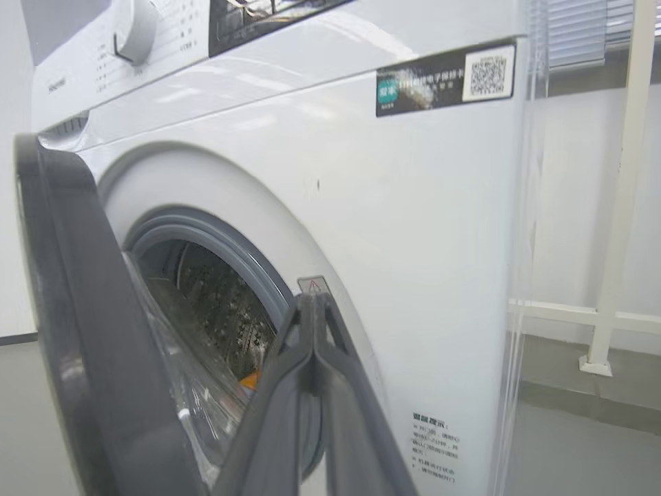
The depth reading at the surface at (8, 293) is 1112 millimetres.
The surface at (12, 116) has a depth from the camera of 1003 millimetres.
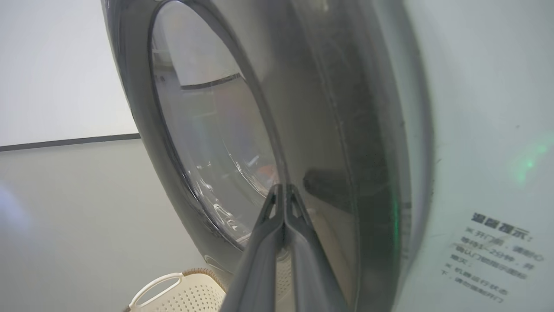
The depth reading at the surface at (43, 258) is 603 millimetres.
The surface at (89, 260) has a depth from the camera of 603 millimetres.
